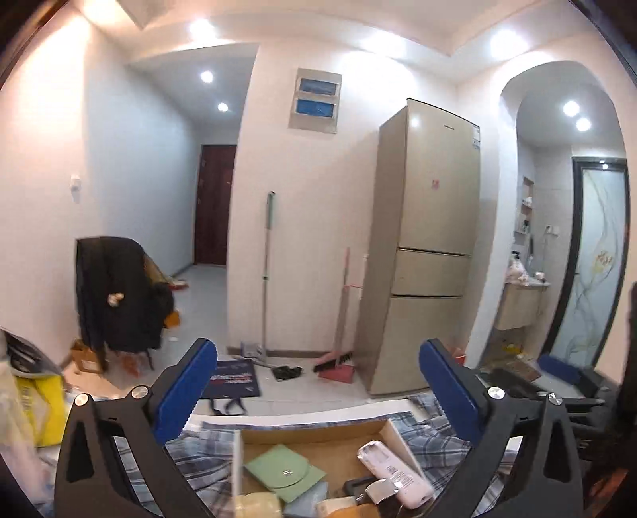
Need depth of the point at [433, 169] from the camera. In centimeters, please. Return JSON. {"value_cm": 109.4}
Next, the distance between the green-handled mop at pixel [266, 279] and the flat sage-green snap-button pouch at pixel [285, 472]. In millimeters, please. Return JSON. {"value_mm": 1380}
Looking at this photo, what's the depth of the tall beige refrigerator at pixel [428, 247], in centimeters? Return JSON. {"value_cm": 119.2}
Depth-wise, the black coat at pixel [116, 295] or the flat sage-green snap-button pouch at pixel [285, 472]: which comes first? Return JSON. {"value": "flat sage-green snap-button pouch"}
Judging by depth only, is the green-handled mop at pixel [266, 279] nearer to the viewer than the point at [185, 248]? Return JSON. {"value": true}
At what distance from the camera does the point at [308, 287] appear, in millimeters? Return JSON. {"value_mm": 1647}
